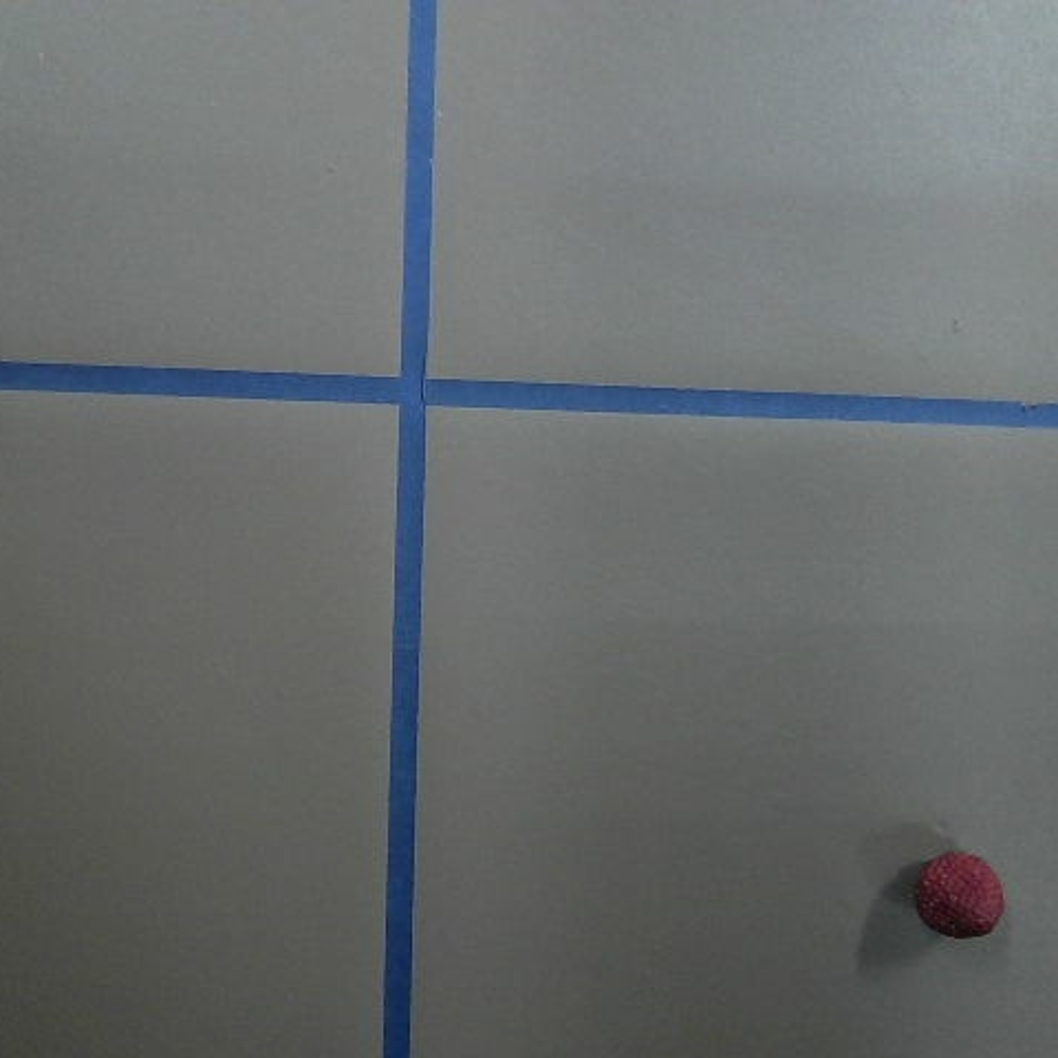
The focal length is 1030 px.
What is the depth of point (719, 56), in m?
0.381
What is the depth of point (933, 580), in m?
0.389
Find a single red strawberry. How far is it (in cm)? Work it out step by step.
Pixel: (959, 898)
Edge pixels: (961, 851), (961, 937)
Span in pixels = 937 - 851 = 86 px
Actual span: about 3.0 cm
Depth = focal length * actual span / span in pixels = 1030 * 3.0 / 86 = 35.9 cm
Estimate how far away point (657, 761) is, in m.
0.380
